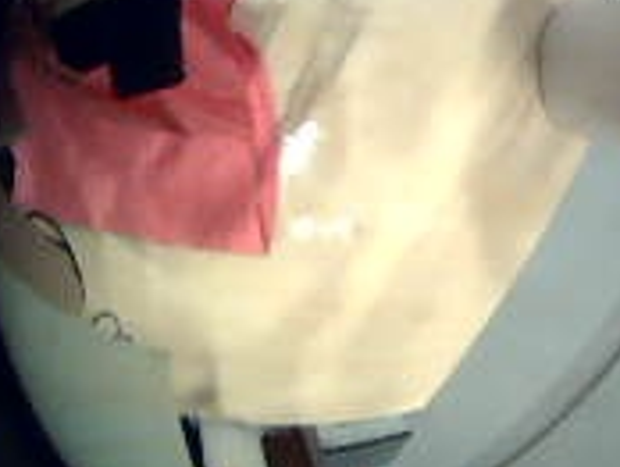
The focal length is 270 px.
How far back from the lens is the surface at 472,55? Answer in m. Format: JSON
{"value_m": 0.156}

hey which is further back, the surface at 293,376 or the surface at 546,272
Format: JSON
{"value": "surface at 546,272"}

What distance separates the surface at 422,344 from the camera? Answer in m. Format: JSON
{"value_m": 0.341}

Straight-line distance, the surface at 293,376 to the surface at 518,265? Answer in m. Format: JSON
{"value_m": 0.329}

Checking: how far is the surface at 365,30 from my camera right now? Answer in m. Format: JSON
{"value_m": 0.153}

Is the surface at 518,265 set back farther from the camera than the surface at 618,133? Format: JSON
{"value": true}

Give the 3D distance separating the surface at 422,344 and the surface at 618,133. Answer in m. Format: JSON
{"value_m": 0.346}

